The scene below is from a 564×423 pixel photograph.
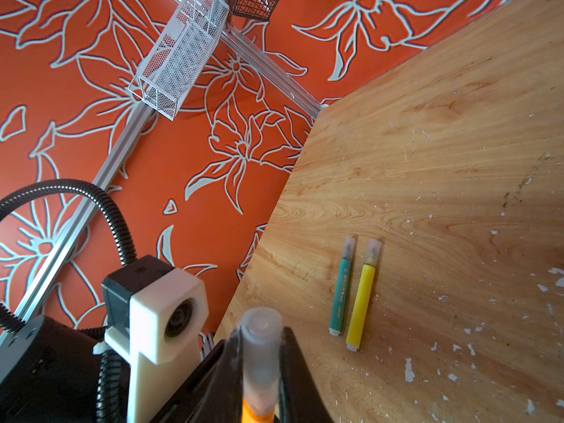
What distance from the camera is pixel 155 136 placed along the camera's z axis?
0.594 m

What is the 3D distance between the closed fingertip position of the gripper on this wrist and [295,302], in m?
0.354

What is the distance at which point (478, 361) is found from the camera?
212mm

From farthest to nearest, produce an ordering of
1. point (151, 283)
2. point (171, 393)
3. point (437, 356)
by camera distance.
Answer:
point (437, 356) → point (171, 393) → point (151, 283)

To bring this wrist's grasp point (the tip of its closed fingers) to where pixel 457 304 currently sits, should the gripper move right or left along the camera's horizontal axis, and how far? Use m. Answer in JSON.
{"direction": "right", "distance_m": 0.173}

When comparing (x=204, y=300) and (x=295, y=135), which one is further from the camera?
(x=295, y=135)

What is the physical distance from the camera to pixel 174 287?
0.381 ft

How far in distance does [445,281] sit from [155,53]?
0.592m

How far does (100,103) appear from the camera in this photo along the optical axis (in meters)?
0.536

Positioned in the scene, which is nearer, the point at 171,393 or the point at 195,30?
the point at 171,393

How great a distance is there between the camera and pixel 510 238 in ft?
0.762

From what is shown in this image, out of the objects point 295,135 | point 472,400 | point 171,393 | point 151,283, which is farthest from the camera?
point 295,135

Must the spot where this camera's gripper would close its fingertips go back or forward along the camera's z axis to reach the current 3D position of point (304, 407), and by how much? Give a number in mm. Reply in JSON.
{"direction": "back", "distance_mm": 35}

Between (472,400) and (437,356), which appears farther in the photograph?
(437,356)

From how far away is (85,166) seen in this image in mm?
526

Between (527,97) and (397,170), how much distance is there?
147mm

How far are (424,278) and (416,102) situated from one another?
28.8 centimetres

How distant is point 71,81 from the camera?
1.668ft

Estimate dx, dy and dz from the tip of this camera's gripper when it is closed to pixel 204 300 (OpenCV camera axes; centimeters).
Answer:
(-3.4, -0.2, 3.3)

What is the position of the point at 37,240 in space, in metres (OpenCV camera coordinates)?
(-0.556, 0.062, 0.492)

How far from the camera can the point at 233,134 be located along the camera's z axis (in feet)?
2.256

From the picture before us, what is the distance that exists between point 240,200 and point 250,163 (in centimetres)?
11.0

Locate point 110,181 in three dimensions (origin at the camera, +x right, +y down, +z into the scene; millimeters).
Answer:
(-422, -69, 543)

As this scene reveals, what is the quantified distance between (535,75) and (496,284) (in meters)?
0.225

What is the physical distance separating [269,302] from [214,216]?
293 millimetres

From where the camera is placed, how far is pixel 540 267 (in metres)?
0.209

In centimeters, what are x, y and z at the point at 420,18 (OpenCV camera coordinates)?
(25.2, -33.3, 45.1)
